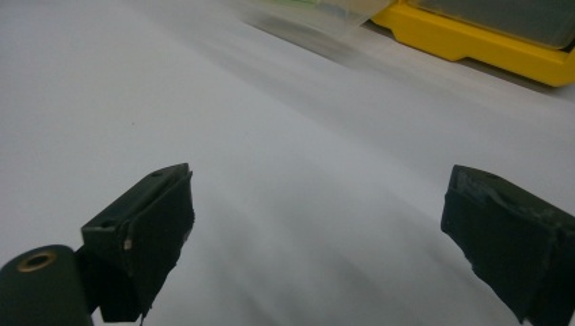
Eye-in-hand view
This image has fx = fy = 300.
If I'm looking through this camera, how far away is the spot at pixel column 320, row 239?
=> 136 mm
What's the distance from my viewpoint to the spot at pixel column 114, row 90?
=> 212 mm
Let me know whether the spot at pixel column 208, row 243 is farther from the camera than 60 mm.
=> Yes
